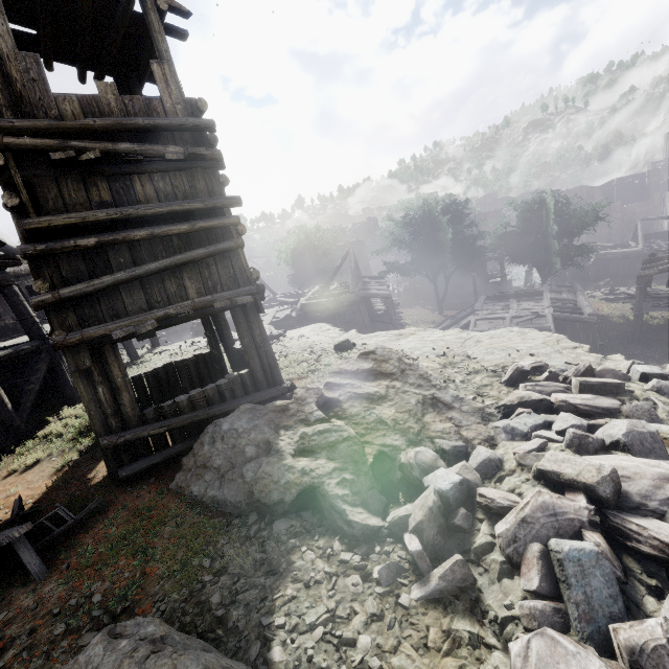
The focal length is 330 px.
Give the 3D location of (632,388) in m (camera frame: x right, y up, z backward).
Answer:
(4.96, -0.90, -5.56)

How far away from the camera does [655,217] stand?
4038 cm

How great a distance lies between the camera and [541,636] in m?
2.52

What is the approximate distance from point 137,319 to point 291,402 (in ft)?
10.6

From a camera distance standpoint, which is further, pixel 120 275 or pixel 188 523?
pixel 120 275

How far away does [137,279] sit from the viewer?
6203mm

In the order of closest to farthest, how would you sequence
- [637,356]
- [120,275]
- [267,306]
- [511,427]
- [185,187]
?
[511,427] < [120,275] < [185,187] < [637,356] < [267,306]

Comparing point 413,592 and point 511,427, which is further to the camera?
point 511,427

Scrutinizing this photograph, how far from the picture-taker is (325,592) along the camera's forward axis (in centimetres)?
362

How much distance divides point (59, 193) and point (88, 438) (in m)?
5.93

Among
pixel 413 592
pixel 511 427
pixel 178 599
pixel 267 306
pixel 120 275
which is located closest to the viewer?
pixel 413 592

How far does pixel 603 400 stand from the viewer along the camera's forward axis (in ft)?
17.2

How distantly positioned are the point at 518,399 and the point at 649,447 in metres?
1.81

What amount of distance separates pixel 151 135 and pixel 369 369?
600 cm

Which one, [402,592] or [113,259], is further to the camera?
[113,259]

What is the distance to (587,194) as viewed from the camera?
61.8m

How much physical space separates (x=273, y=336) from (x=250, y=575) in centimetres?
1114

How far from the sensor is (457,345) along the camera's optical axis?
10055mm

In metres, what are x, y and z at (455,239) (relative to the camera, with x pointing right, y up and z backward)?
(13.08, 10.25, -36.25)

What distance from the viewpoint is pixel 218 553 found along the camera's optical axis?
14.1ft

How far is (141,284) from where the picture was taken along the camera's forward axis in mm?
6332

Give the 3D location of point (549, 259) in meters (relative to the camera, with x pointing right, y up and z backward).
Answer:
(18.79, 6.54, -29.27)

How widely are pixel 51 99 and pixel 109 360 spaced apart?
4381 millimetres
